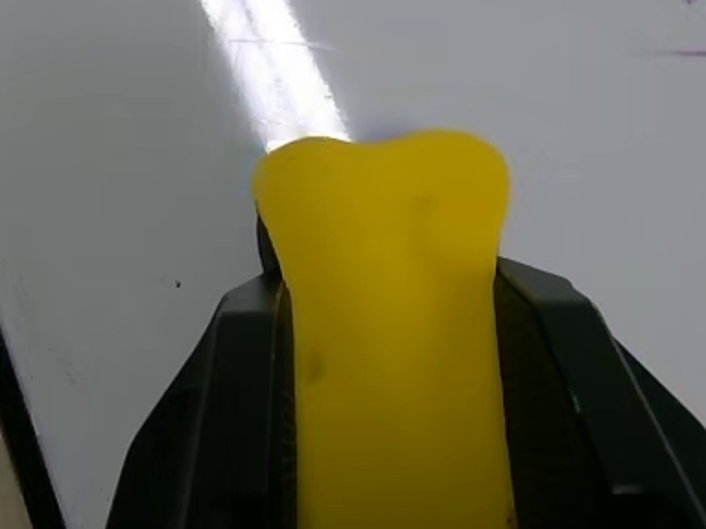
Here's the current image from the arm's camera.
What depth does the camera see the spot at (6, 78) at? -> approx. 12 centimetres
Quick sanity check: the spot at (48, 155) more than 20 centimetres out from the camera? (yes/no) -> no
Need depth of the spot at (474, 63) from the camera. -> approx. 13 centimetres
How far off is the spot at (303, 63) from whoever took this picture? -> approx. 12 centimetres
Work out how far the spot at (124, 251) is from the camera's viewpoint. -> approx. 11 centimetres
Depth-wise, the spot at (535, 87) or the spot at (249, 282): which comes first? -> the spot at (249, 282)
